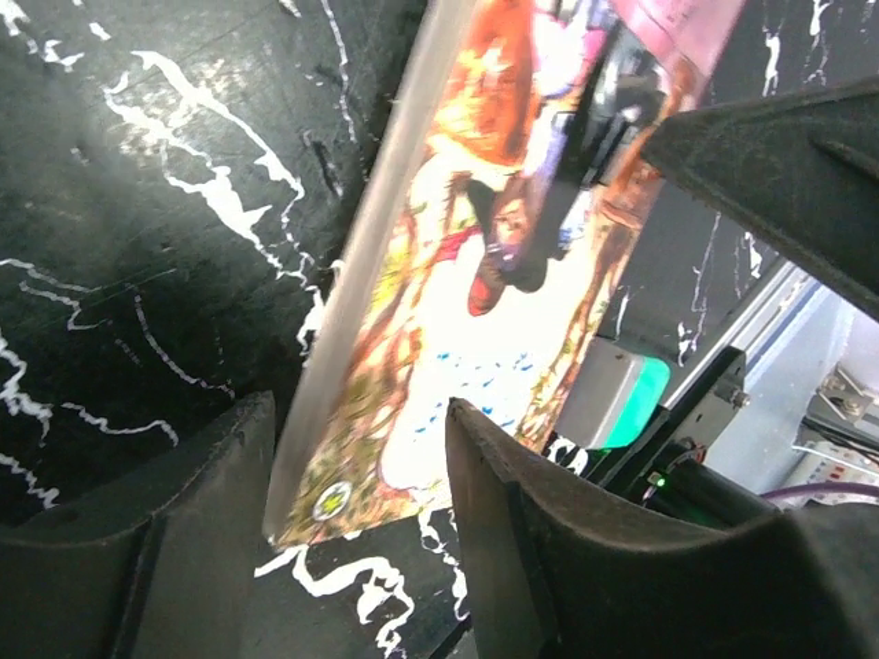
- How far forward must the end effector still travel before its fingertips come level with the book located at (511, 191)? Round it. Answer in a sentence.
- The approach depth from the fingertips to the book located at (511, 191) is about 5 centimetres.
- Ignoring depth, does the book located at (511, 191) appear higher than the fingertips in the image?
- Yes.
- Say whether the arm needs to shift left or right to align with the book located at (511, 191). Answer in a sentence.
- To bring the tool in line with the book located at (511, 191), nudge it right.
